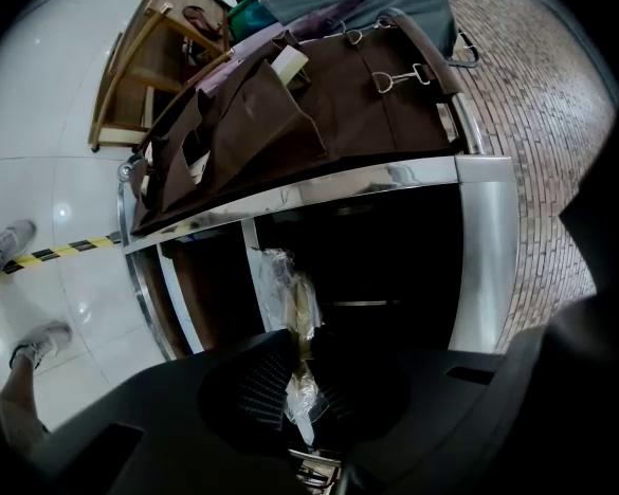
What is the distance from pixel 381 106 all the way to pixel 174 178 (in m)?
0.337

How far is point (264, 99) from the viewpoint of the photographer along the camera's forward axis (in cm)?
12.5

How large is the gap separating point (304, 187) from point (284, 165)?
0.184ft

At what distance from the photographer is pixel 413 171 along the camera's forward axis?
0.124 meters

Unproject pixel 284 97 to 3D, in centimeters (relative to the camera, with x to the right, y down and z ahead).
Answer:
(-2.2, -14.4, 11.8)

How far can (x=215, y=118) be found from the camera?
0.193m

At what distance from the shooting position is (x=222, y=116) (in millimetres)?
178

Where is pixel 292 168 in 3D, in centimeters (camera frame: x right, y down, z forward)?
(-2.0, -9.6, 18.0)

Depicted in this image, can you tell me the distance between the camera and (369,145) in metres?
0.152

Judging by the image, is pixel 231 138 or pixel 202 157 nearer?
pixel 231 138

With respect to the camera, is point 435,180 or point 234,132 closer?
point 435,180

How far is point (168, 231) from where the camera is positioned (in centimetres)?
22.2

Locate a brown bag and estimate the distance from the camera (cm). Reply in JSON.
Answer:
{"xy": [284, 115], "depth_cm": 12.7}

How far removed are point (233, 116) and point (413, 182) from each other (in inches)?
8.80

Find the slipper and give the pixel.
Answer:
(288, 286)

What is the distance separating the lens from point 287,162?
178 millimetres

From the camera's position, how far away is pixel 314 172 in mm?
174

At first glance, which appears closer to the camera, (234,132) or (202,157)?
(234,132)
